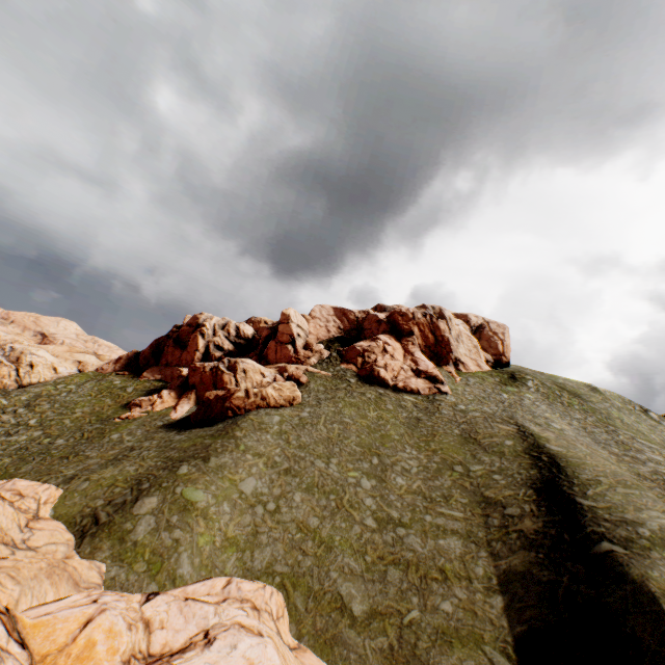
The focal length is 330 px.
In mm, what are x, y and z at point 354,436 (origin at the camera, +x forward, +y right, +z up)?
(31938, 2146, -10030)

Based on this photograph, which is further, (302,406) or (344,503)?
(302,406)

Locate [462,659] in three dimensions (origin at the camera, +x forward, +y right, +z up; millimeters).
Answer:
(14055, 5512, -13813)

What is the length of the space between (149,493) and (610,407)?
60.9m

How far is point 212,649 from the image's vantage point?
9977mm

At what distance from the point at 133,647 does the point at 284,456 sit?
17.8 m

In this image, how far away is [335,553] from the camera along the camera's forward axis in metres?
19.6

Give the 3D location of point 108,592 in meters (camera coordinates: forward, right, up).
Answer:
(11.48, -7.73, -8.99)

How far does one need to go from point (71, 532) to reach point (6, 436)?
22.5 m

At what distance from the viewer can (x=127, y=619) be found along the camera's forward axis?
394 inches

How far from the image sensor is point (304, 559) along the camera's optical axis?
19109 millimetres

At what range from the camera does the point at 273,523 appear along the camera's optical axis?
69.2 feet

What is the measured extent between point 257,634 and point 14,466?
2819 cm

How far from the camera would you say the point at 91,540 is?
57.2 feet

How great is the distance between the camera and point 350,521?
22.1 meters

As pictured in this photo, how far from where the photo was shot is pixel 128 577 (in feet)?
53.0

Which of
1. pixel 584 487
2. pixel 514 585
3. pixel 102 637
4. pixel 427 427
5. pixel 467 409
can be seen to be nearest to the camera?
pixel 102 637

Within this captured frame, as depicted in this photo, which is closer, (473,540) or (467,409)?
(473,540)

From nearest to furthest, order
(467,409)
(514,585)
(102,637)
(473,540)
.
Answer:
(102,637) < (514,585) < (473,540) < (467,409)

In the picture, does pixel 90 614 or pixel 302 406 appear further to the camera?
pixel 302 406

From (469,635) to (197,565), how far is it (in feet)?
44.5

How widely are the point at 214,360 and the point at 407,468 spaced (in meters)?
35.1

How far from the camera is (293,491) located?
23875 millimetres
